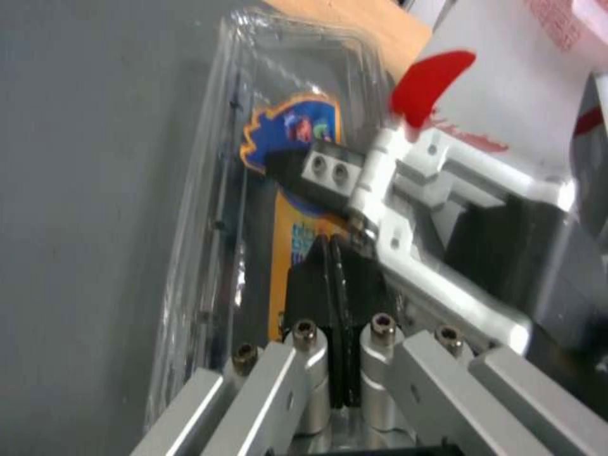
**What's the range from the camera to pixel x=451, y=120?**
I'd estimate 11.2 inches.

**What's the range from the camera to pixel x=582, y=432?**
I'd estimate 2.5 inches.

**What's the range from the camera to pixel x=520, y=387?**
I'd estimate 2.9 inches.

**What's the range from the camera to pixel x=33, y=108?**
I'd estimate 6.0 inches.

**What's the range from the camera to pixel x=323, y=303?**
I'd estimate 4.5 inches.

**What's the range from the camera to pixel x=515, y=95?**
I'd estimate 9.4 inches.

